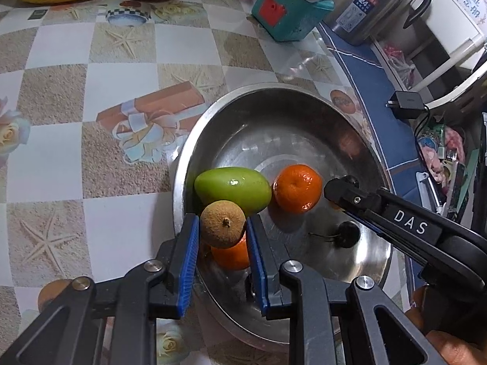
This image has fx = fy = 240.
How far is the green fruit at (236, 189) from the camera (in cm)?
16.9
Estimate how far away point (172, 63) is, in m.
0.22
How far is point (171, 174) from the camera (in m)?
0.18
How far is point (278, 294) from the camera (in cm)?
6.6
